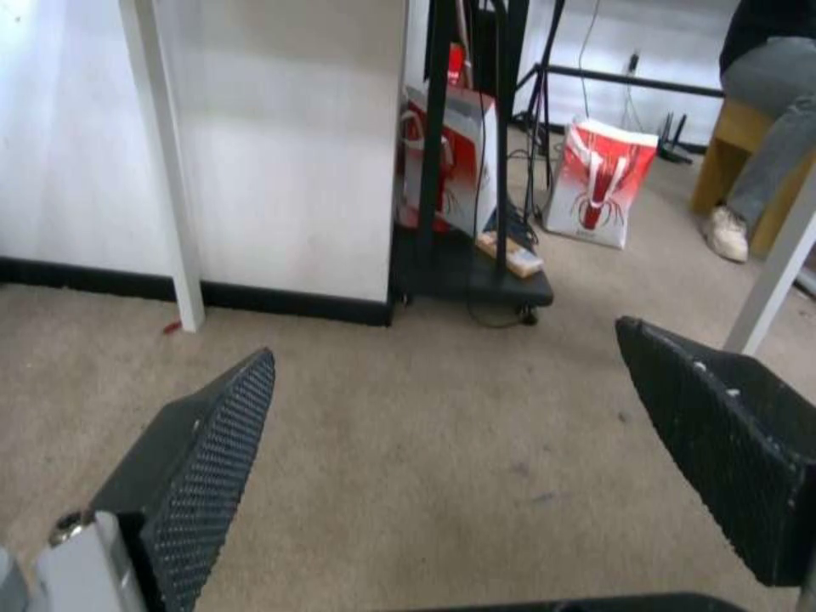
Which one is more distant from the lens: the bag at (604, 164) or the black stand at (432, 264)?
the bag

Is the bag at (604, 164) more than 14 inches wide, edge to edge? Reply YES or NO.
NO

